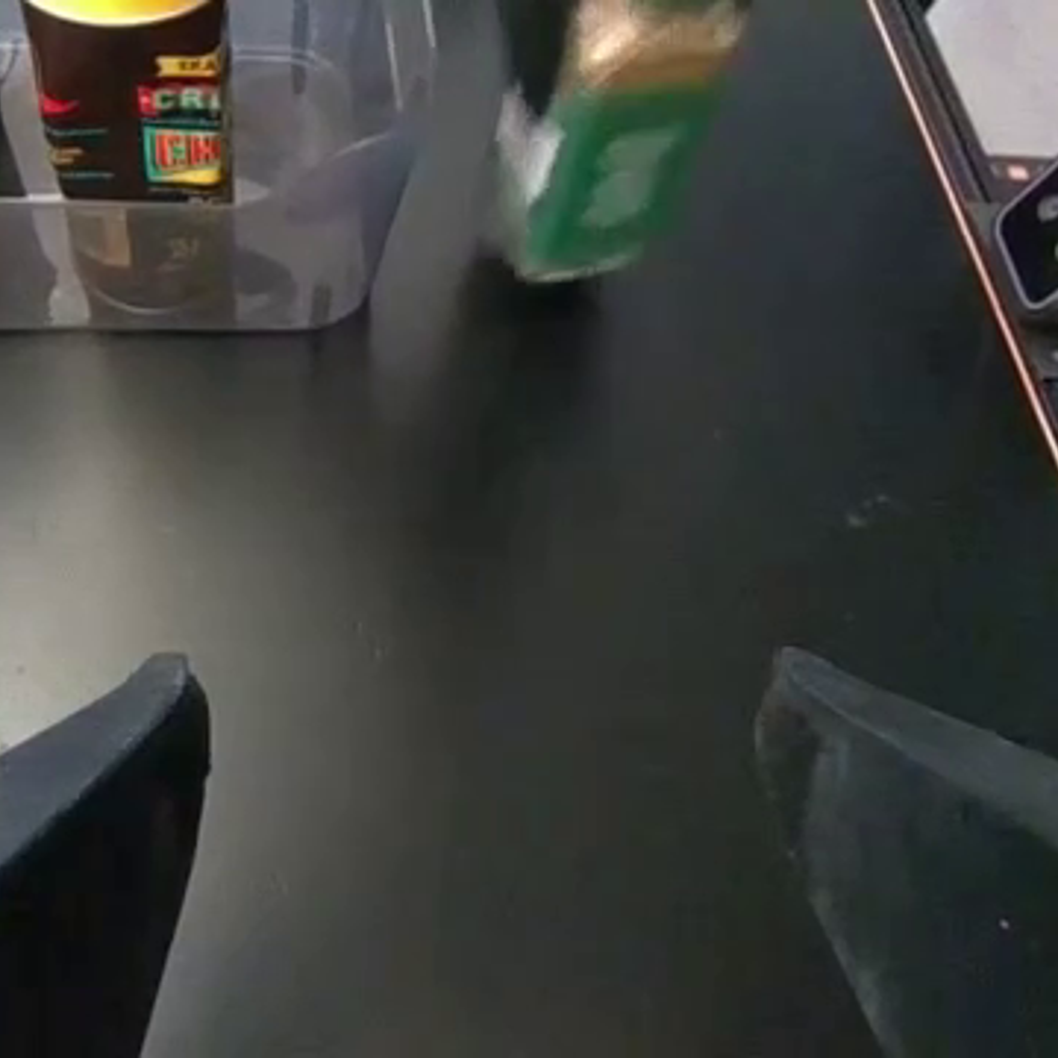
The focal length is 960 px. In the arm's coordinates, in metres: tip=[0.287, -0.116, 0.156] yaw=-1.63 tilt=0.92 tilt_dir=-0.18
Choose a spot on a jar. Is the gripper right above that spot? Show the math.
Jar: pixel (603, 133)
Where the gripper would land: (350, 922)
Gap right in the picture ≈ 0.054 m
Gap up in the picture ≈ 0.185 m
Picture right, in the arm's axes = (cos(yaw), sin(yaw)) = (cos(-1.63), sin(-1.63)) = (-0.059, -0.998)
Picture up, in the arm's axes = (-sin(yaw), cos(yaw)) = (0.998, -0.059)
Move = gap right × picture right + gap up × picture up = 0.054 × (-0.059, -0.998) + 0.185 × (0.998, -0.059) = (0.181, -0.065) m
Goal = tip + move = (0.287, -0.116) + (0.181, -0.065) = (0.468, -0.181) m
Distance to move = √(0.181² + (-0.065)²) = 0.192 m
Lined up (within 0.02 m)? 0.192 ≥ 0.02, so no
